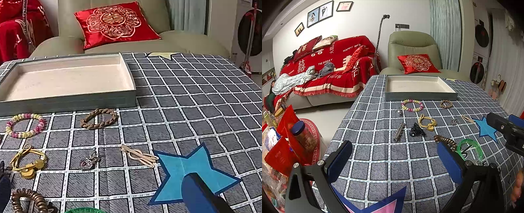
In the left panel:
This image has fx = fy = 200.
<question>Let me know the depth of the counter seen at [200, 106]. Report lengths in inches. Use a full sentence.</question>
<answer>The counter seen at [200, 106] appears at a camera distance of 15.3 inches.</answer>
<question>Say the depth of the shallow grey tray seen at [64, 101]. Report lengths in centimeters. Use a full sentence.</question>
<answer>The camera sees the shallow grey tray seen at [64, 101] at a depth of 34.4 centimeters.</answer>
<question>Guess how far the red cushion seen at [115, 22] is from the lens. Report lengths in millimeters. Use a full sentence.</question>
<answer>The z-distance from the camera to the red cushion seen at [115, 22] is 1063 millimeters.</answer>
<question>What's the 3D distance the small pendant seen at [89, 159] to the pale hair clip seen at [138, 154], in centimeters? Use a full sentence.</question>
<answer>The small pendant seen at [89, 159] and the pale hair clip seen at [138, 154] are 6.8 centimeters apart.</answer>
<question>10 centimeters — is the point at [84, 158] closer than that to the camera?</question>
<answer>Nope.</answer>
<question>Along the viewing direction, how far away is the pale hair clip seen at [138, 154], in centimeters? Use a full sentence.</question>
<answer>The range from the camera to the pale hair clip seen at [138, 154] is 27.9 centimeters.</answer>
